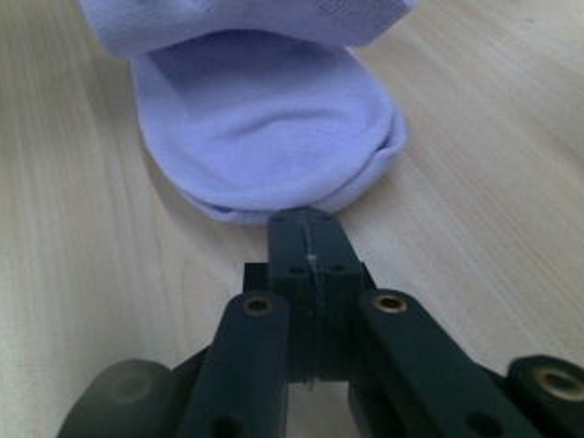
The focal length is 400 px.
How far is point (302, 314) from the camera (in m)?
0.071
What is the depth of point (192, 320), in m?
0.109
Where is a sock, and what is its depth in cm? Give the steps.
Pixel: (271, 119)
Opposite edges: (147, 142), (394, 102)
Apparent span = √((394 - 147)² + (142 - 102)²) = 250 px
Real span ≈ 7.7 cm
Depth = focal length · real span / apparent span = 400 · 7.7 / 250 = 12.3 cm
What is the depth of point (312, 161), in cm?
11.0
